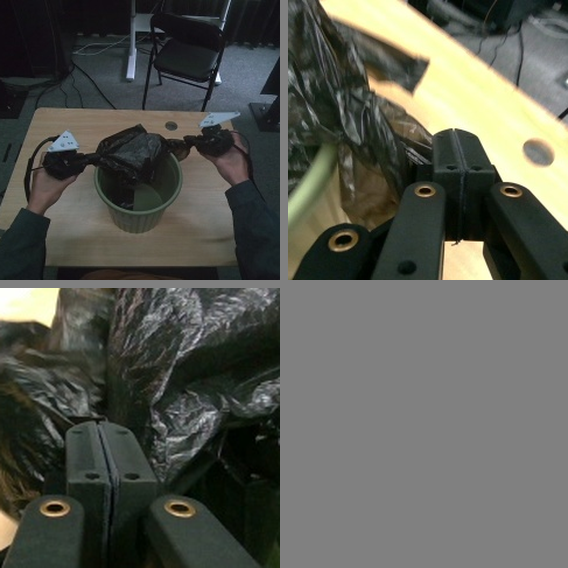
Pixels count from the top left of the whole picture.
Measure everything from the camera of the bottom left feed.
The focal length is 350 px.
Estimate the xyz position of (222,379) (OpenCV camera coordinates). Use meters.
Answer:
(0.027, -0.017, 0.131)

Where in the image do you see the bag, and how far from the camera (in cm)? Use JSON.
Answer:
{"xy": [175, 352], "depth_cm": 12.5}

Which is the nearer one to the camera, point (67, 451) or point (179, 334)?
point (67, 451)

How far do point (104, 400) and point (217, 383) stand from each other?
0.044 m

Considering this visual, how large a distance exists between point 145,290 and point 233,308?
38 millimetres

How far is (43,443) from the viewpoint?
128mm

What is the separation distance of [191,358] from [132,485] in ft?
0.196

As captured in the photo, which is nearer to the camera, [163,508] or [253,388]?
[163,508]

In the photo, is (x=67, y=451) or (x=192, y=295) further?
(x=192, y=295)

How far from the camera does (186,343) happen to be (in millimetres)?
125

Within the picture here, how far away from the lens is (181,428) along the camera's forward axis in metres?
0.118

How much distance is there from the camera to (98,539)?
0.267ft

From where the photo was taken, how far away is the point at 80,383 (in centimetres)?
15.3

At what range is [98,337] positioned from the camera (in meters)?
0.171

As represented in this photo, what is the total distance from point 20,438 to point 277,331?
98 mm

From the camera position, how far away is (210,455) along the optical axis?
12.3 cm

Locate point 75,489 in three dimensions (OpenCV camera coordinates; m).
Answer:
(-0.015, 0.014, 0.079)

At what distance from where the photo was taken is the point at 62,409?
13.8 centimetres
